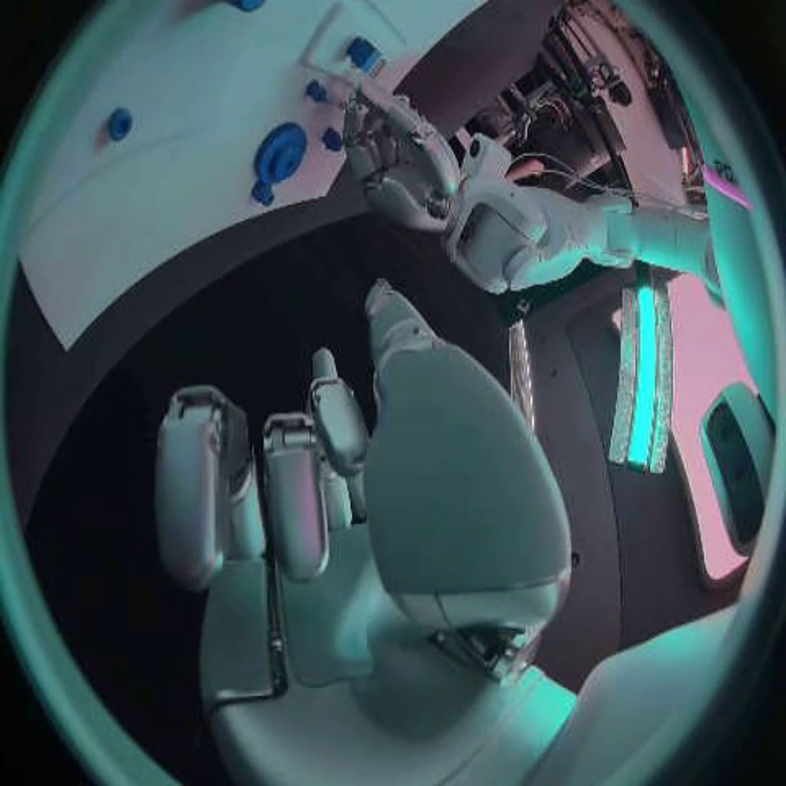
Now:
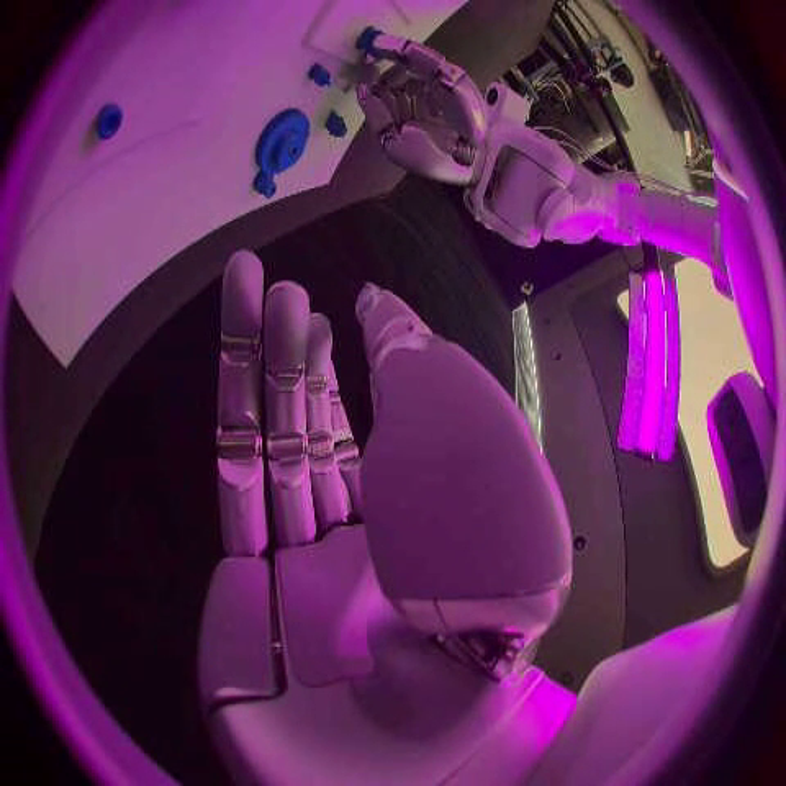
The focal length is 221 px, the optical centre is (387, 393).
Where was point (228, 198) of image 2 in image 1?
[228, 205]
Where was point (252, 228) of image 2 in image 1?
[251, 235]
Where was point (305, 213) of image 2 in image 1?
[303, 224]
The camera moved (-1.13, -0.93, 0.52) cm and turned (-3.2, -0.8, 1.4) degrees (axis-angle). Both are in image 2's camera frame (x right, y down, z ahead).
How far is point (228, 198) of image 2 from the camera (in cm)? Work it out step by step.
Same point in image 1: (228, 205)
Lens distortion: too large to triangulate
Depth: about 15.6 cm
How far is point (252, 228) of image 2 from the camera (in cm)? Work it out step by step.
Same point in image 1: (251, 235)
Lens distortion: too large to triangulate
Depth: about 24.3 cm
